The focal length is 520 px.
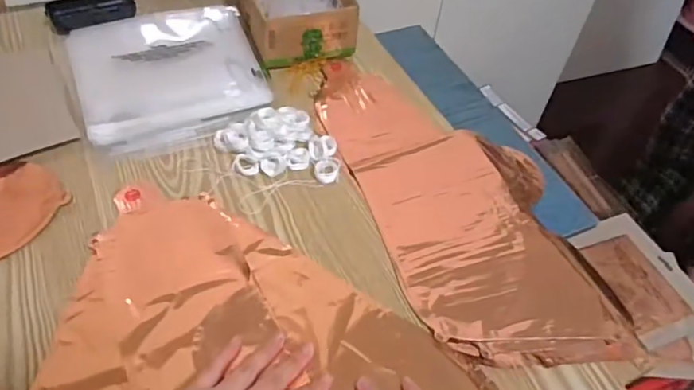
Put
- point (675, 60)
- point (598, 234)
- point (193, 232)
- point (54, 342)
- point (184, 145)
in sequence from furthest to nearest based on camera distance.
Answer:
point (675, 60), point (598, 234), point (184, 145), point (193, 232), point (54, 342)

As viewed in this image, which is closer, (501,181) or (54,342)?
(54,342)

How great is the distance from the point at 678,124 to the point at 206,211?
113.2 cm

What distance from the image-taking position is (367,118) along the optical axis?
24.88 inches

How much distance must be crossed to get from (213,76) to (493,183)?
1.166ft

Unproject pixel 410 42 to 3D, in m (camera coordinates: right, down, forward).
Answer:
(0.091, -0.219, 0.755)

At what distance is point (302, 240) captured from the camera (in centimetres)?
51.1

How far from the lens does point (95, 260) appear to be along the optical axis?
48.2cm

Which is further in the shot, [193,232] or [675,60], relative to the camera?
[675,60]

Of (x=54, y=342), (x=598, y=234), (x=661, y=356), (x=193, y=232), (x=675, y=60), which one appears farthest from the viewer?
(x=675, y=60)

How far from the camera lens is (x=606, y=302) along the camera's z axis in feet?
1.632

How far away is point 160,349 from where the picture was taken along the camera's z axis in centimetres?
43.6

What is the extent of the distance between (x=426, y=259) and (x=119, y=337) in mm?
280

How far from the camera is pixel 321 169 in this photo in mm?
562

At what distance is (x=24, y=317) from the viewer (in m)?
0.445

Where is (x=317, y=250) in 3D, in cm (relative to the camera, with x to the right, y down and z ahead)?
(-2.8, 5.3, 50.5)

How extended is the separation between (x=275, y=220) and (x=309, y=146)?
0.335ft

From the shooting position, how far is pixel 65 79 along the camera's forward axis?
0.619 metres

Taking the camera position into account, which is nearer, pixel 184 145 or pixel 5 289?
pixel 5 289

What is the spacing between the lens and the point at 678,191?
4.223 feet

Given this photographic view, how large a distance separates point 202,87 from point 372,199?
0.831ft

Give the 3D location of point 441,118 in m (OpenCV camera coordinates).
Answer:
(0.114, -0.092, 0.633)

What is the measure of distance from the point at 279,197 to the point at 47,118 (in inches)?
10.89
